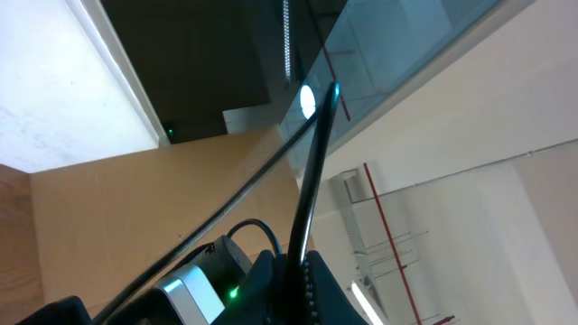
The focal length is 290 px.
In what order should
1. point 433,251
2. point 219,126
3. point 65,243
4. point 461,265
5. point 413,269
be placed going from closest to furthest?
1. point 65,243
2. point 219,126
3. point 461,265
4. point 433,251
5. point 413,269

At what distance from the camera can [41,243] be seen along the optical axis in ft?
2.657

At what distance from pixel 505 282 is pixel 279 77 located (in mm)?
2154

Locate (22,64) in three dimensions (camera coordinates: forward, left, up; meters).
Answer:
(0.449, 0.416, 0.152)

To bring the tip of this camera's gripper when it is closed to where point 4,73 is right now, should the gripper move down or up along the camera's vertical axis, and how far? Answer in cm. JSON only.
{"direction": "up", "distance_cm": 17.3}

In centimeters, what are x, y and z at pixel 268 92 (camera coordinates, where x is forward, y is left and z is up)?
(103.2, 7.9, 24.7)

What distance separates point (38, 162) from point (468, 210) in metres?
2.531

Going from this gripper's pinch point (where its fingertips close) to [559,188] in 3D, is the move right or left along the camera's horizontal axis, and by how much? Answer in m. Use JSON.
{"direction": "right", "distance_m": 1.464}

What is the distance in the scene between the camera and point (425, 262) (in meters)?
2.788

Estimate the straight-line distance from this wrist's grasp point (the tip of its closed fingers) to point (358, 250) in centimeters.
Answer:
344.8

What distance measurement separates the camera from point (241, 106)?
1.056 meters

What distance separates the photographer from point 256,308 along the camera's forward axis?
61mm

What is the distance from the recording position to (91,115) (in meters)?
0.656

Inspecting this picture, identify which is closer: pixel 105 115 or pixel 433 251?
pixel 105 115

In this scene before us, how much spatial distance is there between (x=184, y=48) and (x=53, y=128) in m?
0.347

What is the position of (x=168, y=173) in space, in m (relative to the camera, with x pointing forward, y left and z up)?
(0.943, 0.395, -0.035)

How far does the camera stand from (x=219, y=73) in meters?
0.814

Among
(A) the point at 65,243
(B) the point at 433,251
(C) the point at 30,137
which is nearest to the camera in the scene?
(C) the point at 30,137

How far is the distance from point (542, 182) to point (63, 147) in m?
2.224

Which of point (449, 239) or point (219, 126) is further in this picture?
point (449, 239)

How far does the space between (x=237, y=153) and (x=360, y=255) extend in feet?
8.700

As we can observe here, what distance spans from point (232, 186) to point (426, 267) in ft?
8.230

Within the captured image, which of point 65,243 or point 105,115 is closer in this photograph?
point 105,115

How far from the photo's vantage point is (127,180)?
90.8cm

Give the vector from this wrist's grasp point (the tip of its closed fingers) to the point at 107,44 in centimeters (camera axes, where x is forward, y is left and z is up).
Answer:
(38.8, 30.4, 23.1)

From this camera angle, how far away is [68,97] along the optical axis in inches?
22.42

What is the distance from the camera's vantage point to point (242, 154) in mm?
1021
